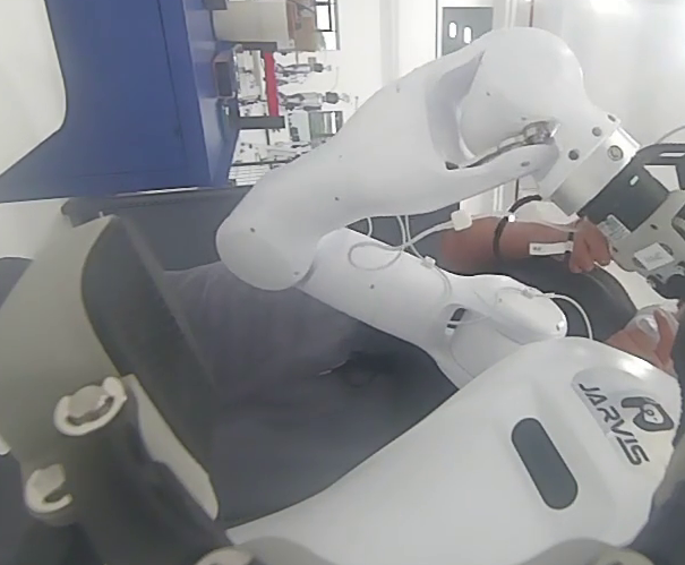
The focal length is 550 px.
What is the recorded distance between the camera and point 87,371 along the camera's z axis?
91mm

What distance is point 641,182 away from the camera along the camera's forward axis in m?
0.353

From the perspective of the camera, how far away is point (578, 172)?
0.362 m

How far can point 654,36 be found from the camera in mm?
5254

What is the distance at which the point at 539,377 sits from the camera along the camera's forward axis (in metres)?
0.400

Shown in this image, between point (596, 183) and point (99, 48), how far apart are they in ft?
2.182

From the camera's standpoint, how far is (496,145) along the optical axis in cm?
39.4

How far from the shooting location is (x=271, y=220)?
0.552 meters

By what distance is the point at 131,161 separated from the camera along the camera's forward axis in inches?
31.91

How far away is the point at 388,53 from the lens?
758.3cm

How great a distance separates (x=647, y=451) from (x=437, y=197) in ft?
0.811

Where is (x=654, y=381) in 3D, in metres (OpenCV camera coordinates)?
(0.233, 0.076, 0.380)

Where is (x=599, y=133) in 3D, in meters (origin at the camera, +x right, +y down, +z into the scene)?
(0.180, -0.105, 0.352)

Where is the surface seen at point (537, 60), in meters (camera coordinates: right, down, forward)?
(0.134, -0.154, 0.350)

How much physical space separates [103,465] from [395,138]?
39.9cm
